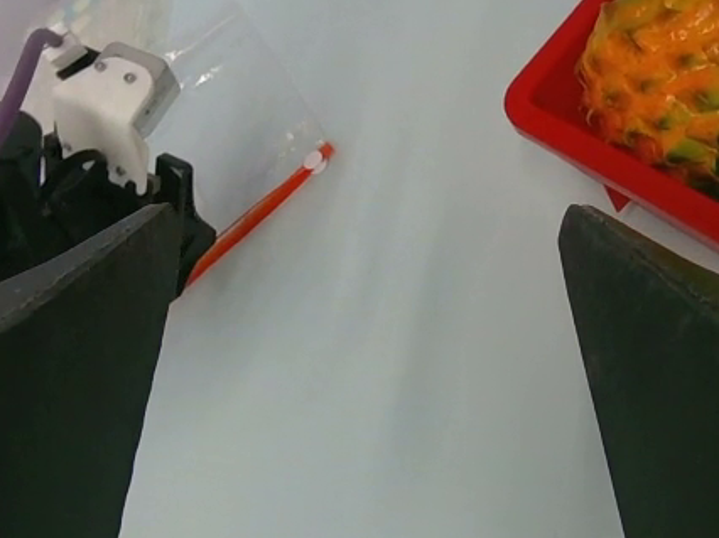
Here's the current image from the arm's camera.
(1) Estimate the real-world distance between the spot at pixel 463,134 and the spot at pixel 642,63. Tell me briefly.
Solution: Roughly 0.162 m in a straight line.
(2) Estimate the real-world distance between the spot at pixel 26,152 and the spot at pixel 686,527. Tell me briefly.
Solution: Roughly 0.294 m in a straight line.
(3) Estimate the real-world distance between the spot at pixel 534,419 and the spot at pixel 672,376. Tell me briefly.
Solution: Roughly 0.242 m in a straight line.
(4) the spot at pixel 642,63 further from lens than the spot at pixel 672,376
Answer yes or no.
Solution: yes
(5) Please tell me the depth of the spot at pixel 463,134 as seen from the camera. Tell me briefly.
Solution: Roughly 0.416 m.
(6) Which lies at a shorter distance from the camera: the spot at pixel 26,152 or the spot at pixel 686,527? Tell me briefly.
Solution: The spot at pixel 686,527.
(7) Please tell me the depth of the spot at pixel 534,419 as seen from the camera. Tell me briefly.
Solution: About 0.332 m.
